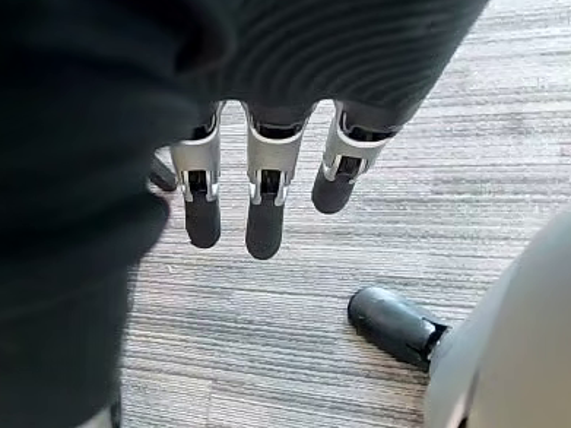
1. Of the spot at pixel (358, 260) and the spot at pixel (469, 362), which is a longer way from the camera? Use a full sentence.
Out of the spot at pixel (358, 260) and the spot at pixel (469, 362), the one further from the camera is the spot at pixel (358, 260).
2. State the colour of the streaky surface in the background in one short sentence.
The streaky surface is light grey.
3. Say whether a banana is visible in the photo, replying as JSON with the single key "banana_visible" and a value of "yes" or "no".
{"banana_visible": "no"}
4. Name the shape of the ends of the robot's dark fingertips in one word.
Rounded
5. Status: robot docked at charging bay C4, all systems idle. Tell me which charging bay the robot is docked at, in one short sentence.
The robot is docked at charging bay C4.
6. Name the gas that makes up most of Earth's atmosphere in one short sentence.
Nitrogen makes up most of Earth's atmosphere.
